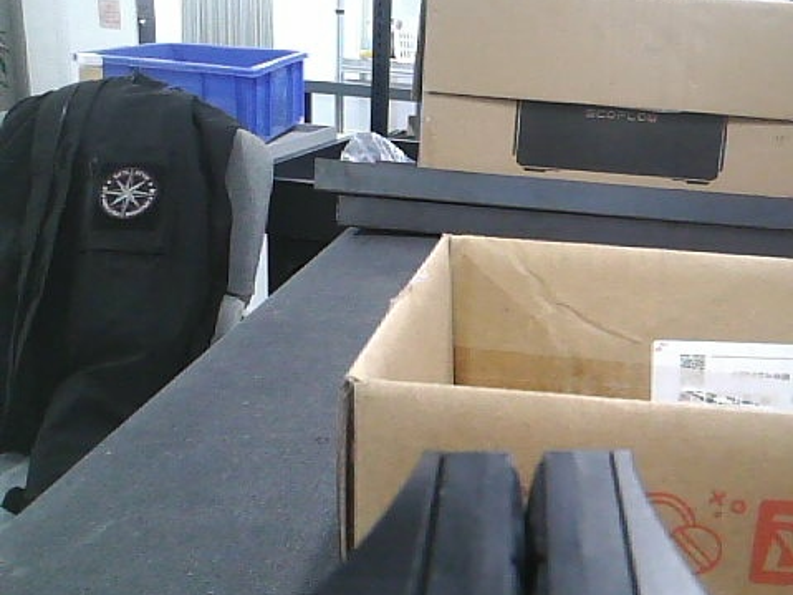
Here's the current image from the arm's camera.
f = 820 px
closer to camera: the black label seen at (557, 135) or the blue bin seen at (277, 96)?
The black label.
Can u tell how long the black label seen at (557, 135) is
0.25 m.
Measure the width of the black label seen at (557, 135) from the image.
0.08 m.
